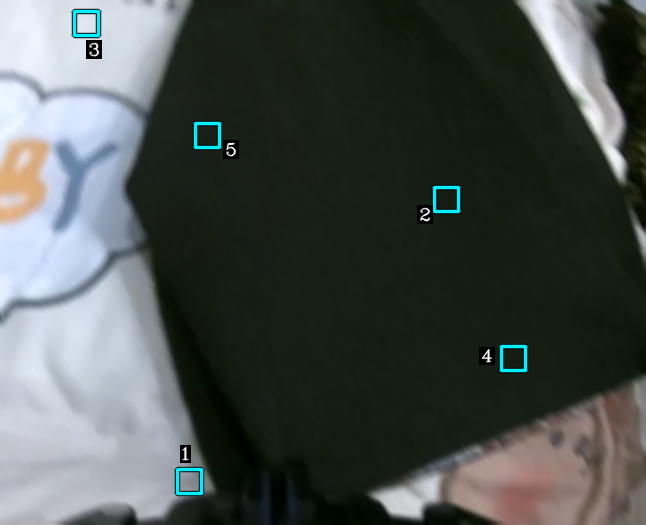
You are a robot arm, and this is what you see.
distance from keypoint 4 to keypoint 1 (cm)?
about 15.0 centimeters
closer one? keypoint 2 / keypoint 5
keypoint 5
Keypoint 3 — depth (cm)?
about 20.4 centimeters
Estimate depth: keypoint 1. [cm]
about 15.1 centimeters
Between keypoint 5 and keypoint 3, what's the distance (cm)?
about 10.5 centimeters
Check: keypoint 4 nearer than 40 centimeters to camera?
yes
